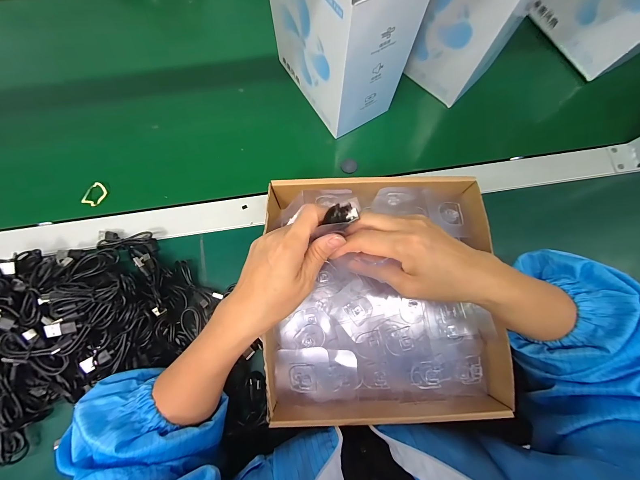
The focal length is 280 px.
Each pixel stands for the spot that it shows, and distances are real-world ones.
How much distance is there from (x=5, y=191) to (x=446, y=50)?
87.9cm

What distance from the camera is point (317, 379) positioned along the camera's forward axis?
28.3 centimetres

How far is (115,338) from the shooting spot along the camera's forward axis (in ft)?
0.937

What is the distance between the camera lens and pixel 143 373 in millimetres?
289

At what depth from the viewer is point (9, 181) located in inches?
23.65

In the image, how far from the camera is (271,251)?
9.31 inches

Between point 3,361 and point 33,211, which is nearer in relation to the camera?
point 3,361

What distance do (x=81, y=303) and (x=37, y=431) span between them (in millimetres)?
168

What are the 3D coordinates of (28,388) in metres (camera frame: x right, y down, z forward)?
(-0.306, 0.156, 0.295)

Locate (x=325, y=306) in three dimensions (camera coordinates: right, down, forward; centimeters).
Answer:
(0.7, 7.5, 31.6)

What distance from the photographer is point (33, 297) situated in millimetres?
292

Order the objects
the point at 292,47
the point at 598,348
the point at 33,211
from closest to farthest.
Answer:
the point at 598,348 → the point at 292,47 → the point at 33,211

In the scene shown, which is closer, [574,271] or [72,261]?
[574,271]

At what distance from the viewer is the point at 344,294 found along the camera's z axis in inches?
12.62

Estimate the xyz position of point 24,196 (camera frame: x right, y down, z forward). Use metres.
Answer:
(-0.672, -0.098, 0.639)

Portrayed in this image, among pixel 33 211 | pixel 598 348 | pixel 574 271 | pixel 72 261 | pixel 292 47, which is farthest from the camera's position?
pixel 33 211

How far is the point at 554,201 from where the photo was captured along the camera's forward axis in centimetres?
52.6

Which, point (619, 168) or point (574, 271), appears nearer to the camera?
point (574, 271)

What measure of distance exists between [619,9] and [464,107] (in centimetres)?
19.7

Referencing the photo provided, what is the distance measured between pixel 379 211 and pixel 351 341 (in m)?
0.162

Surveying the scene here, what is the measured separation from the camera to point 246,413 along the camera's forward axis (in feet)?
1.063

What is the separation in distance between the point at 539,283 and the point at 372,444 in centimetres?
21.4

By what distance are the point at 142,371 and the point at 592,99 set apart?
27.44 inches
